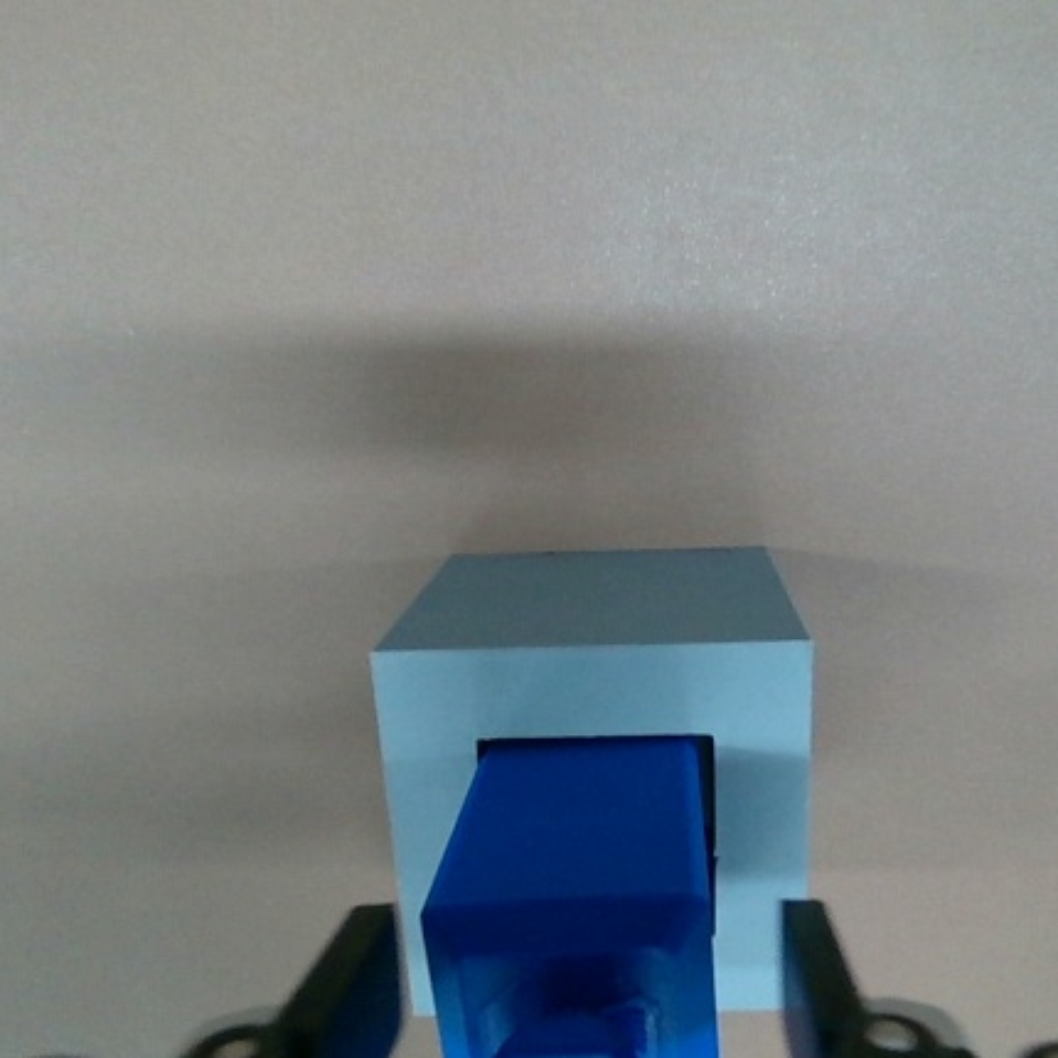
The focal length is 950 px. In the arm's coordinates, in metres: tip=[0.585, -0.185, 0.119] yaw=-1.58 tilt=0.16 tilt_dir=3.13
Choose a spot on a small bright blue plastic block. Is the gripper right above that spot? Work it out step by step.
Small bright blue plastic block: pixel (572, 909)
Spot straight below the gripper: (596, 917)
Error right in the image ≈ -0.003 m
Error up in the image ≈ 0.008 m
Image right, in the arm's axes = (cos(yaw), sin(yaw)) = (cos(-1.58), sin(-1.58)) = (-0.009, -1.000)
Image up, in the arm's axes = (-sin(yaw), cos(yaw)) = (1.000, -0.009)
Move = error right × image right + error up × image up = -0.003 × (-0.009, -1.000) + 0.008 × (1.000, -0.009) = (0.008, 0.003) m
New position = tip + move = (0.585, -0.185) + (0.008, 0.003) = (0.593, -0.182) m
Length of the move = √(0.008² + 0.003²) = 0.009 m
Lined up (within 0.02 m)? 0.009 < 0.02, so yes
